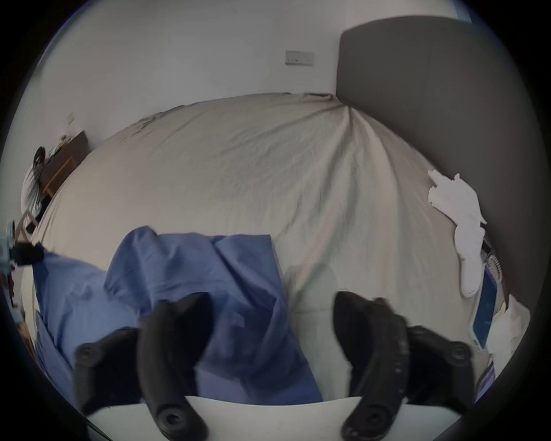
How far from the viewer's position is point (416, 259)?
14.0cm

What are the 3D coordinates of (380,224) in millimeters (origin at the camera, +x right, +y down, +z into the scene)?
(126, 5, 171)

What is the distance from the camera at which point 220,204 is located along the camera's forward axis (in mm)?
200

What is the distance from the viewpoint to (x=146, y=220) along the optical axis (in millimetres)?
187

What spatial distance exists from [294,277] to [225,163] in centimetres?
21.5

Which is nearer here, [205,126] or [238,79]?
[205,126]

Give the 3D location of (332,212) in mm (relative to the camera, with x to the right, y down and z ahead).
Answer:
(67, -10, 186)

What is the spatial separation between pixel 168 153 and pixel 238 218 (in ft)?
0.939

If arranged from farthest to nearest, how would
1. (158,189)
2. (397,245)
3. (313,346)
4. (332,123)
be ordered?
(332,123) → (158,189) → (397,245) → (313,346)

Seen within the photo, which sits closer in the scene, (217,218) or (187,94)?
(217,218)

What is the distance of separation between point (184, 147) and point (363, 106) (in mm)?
687

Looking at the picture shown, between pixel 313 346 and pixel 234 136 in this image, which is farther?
pixel 234 136

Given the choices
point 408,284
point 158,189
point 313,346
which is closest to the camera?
point 313,346

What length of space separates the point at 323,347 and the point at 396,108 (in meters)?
0.622

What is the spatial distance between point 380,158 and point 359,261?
9.55 inches

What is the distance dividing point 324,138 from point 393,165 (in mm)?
157

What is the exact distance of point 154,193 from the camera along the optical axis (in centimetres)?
22.1

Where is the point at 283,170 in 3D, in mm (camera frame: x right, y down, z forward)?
(12, -76, 239)

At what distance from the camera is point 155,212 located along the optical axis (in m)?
0.194

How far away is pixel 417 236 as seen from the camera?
0.159 metres

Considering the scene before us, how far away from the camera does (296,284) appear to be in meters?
0.137

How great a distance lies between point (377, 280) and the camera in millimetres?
132

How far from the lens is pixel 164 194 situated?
0.217 m
